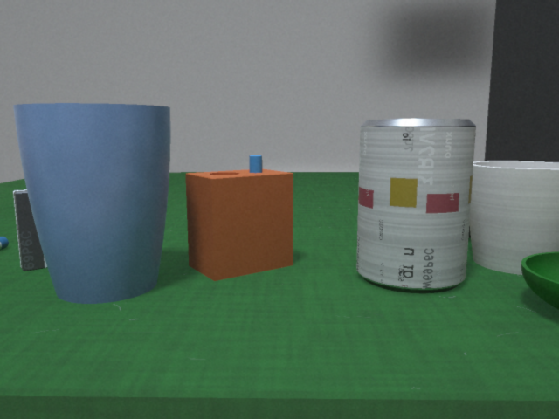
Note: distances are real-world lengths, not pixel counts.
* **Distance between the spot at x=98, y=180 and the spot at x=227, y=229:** 9.6 centimeters
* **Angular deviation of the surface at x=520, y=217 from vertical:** 7 degrees
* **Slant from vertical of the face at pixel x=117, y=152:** 4 degrees
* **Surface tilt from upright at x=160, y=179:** 5 degrees
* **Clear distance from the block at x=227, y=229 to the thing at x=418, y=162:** 5.0 centimeters
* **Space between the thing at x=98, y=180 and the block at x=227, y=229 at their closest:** 2.1 centimeters
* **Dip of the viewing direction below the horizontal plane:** 10 degrees
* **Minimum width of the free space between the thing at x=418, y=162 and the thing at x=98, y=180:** 12.6 centimeters
